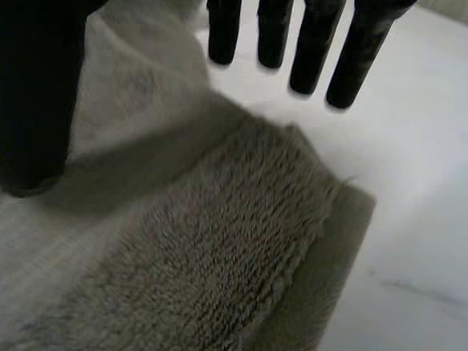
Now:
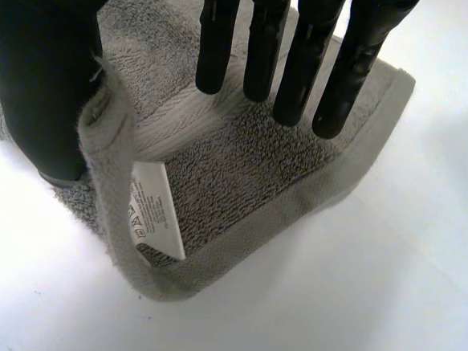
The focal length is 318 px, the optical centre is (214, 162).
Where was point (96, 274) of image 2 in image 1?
out of view
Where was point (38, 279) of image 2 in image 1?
out of view
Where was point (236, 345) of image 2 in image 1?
out of view
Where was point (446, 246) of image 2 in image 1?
out of view
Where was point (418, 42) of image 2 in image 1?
out of view
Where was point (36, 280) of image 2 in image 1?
out of view
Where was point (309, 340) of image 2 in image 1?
out of view
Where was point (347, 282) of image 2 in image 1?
out of view
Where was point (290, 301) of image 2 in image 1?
out of view
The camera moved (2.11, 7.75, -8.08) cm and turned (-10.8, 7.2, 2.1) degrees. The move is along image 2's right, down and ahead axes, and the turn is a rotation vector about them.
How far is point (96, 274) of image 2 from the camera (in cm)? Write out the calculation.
Same point in image 1: out of view, so can't triangulate
Estimated depth ≈ 14.6 cm
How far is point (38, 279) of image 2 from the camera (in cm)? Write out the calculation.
Same point in image 1: out of view, so can't triangulate
Estimated depth ≈ 13.9 cm
